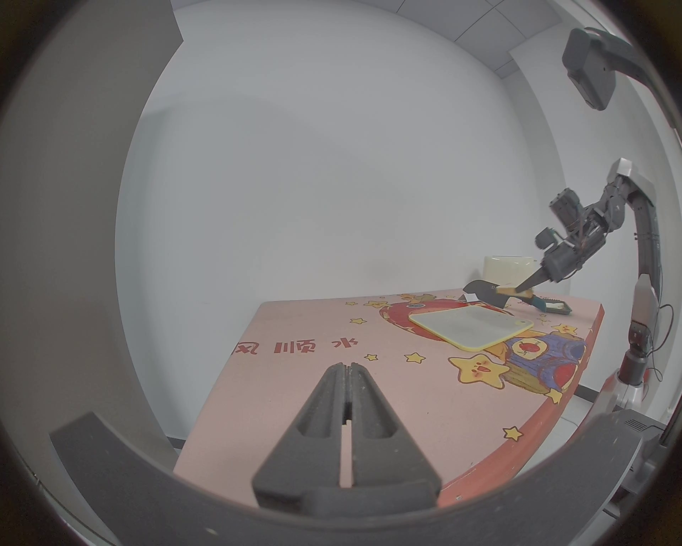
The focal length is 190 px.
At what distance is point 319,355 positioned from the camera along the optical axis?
0.265 meters

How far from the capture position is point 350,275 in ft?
2.188

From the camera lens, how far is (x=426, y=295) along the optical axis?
2.218 ft

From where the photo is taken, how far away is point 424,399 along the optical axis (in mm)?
164

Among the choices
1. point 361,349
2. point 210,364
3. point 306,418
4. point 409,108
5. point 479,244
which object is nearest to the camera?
point 306,418

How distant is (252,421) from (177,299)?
24.77 inches

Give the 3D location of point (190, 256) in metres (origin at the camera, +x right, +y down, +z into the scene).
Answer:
(-0.524, -0.061, 0.512)

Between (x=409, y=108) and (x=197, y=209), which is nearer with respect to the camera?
(x=197, y=209)

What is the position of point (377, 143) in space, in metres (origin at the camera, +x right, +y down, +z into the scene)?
(0.133, -0.532, 0.651)

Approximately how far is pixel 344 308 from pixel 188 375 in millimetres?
669

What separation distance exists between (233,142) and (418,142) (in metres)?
0.768

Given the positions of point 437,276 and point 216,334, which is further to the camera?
point 437,276

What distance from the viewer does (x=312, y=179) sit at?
0.604m

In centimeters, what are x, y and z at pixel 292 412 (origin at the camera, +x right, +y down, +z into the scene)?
(-5.1, 13.4, 15.0)

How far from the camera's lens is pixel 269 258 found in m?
0.589

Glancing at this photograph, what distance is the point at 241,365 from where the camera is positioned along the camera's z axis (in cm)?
21.9

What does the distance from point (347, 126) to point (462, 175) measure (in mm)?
614

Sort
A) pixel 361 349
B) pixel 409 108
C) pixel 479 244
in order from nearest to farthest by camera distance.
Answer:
pixel 361 349
pixel 409 108
pixel 479 244

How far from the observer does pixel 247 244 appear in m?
0.566

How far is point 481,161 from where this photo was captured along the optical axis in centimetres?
80.0

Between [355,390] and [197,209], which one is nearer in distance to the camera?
[355,390]

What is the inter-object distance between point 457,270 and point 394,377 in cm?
78.2

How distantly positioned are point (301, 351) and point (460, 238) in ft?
2.841
